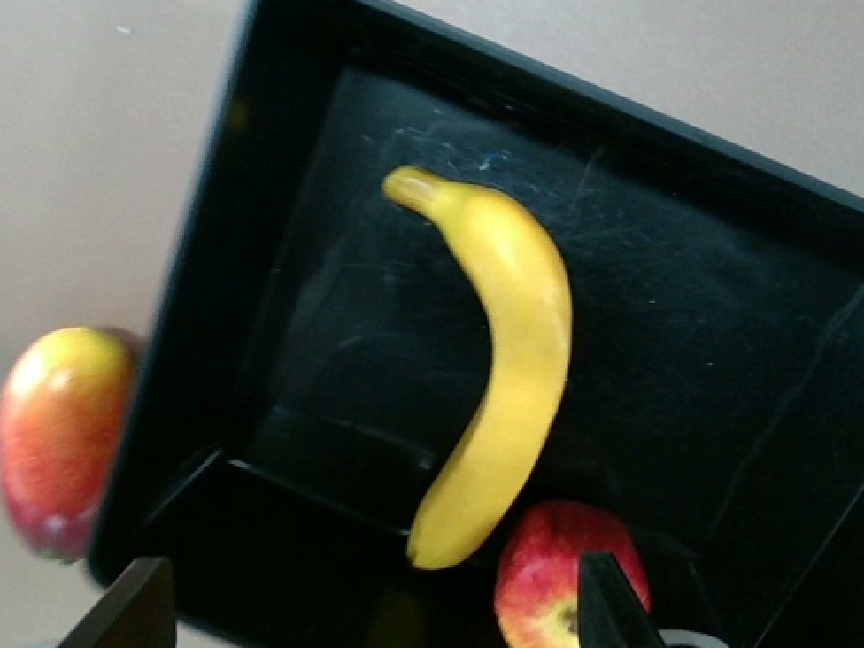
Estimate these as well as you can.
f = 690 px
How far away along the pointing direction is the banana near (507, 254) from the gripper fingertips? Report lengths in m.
0.124
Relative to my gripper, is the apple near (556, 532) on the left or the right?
right
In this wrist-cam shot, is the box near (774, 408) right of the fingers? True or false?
true
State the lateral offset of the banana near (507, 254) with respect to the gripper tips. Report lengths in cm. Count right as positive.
4.4
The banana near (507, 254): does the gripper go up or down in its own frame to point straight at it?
up
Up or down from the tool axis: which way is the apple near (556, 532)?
down
